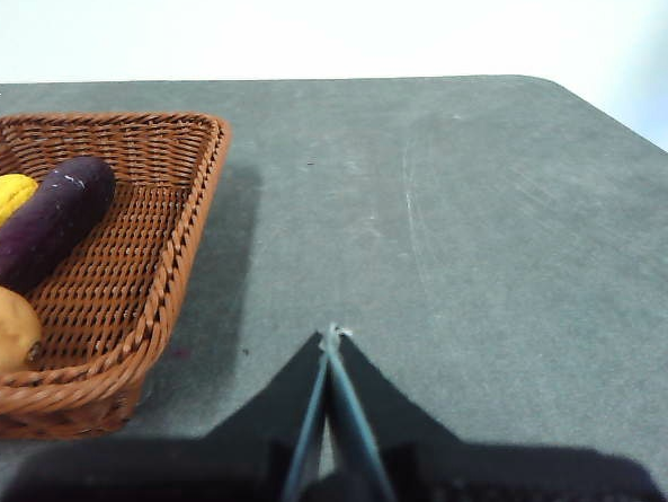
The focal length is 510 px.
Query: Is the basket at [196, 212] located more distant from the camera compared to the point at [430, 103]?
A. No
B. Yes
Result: A.
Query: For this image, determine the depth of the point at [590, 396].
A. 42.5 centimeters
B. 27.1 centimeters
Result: B.
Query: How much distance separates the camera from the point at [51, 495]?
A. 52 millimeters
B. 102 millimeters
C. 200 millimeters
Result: A.
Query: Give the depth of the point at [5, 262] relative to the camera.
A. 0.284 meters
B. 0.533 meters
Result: A.
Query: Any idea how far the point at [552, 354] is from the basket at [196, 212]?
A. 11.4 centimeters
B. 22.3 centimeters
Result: B.
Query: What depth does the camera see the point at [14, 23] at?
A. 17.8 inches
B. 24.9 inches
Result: B.
